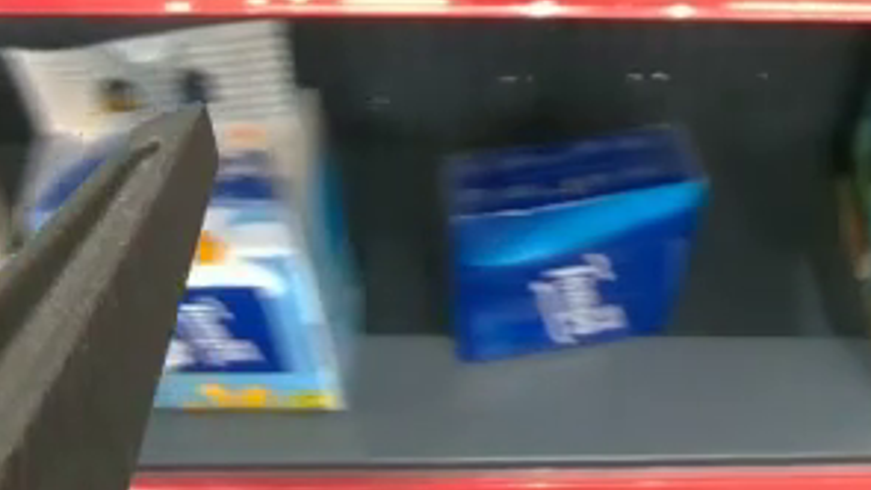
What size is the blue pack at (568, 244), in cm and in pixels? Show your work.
Physical size ≈ 14.6 cm
Endpoints: (451, 261), (694, 226)
Apparent size = √((694 - 451)² + (261 - 226)²) = 246 px
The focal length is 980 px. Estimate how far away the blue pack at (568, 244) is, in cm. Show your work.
Distance = focal length · physical size / apparent size = 980 · 14.6 / 246 = 58.2 cm
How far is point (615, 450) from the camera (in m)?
0.61
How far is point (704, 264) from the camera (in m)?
0.70
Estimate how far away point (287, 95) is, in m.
0.51
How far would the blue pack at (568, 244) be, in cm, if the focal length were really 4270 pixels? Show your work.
Distance = focal length · physical size / apparent size = 4270 · 14.6 / 246 = 253.4 cm
